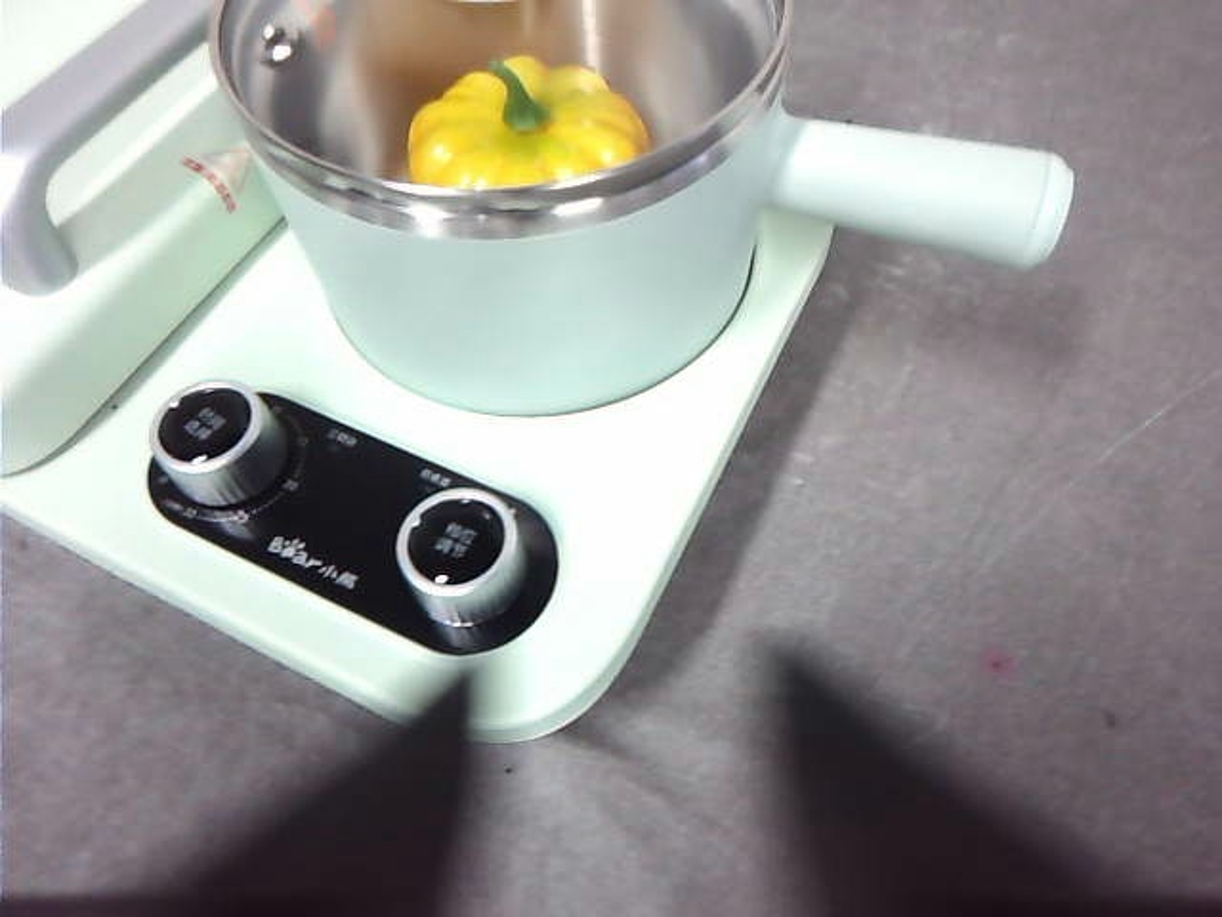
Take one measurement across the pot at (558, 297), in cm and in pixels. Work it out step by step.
Real size ≈ 21.4 cm
Edges: (281, 207), (1068, 207)
Size in the image = 1068 - 281 = 787 px
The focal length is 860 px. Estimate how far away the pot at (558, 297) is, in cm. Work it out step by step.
Depth = focal length × real size / size in the image = 860 × 21.4 / 787 = 23.4 cm
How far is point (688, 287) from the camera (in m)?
0.25
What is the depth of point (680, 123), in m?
0.28
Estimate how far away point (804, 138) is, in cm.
24.8
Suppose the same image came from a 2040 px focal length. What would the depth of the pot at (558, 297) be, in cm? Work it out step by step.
Depth = focal length × real size / size in the image = 2040 × 21.4 / 787 = 55.5 cm
